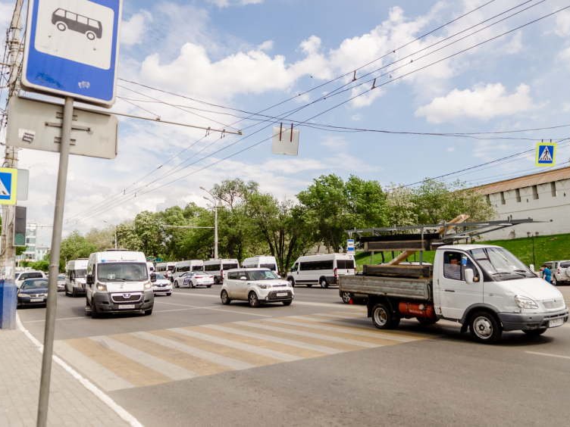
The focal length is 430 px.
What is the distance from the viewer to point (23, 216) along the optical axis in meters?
17.4

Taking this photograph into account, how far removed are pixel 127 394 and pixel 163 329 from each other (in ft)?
20.7

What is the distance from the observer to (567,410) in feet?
15.5

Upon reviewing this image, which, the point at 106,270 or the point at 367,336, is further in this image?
the point at 106,270

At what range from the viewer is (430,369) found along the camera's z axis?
265 inches

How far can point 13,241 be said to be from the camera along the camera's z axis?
16507mm

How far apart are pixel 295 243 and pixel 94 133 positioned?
54.7 m

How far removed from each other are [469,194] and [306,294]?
95.8 feet

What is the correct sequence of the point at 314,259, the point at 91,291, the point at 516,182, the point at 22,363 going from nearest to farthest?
the point at 22,363 < the point at 91,291 < the point at 314,259 < the point at 516,182

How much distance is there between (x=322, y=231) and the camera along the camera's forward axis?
46977 millimetres

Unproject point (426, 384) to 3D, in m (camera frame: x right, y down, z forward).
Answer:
(1.93, 2.35, 5.88)

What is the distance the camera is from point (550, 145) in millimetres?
18526

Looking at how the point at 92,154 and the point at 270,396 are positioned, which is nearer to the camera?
the point at 92,154

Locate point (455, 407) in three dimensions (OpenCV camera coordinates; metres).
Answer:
(1.96, 2.23, 4.94)

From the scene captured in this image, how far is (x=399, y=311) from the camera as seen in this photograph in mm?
10788

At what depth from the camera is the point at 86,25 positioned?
3.28 meters

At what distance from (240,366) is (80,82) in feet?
17.9

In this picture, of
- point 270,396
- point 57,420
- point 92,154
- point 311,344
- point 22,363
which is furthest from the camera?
point 311,344

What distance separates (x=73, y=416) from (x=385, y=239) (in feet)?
28.1

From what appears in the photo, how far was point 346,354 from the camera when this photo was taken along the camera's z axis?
798 cm

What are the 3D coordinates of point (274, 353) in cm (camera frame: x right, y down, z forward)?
(-19, 269, 832)

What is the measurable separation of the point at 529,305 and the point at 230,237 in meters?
50.2
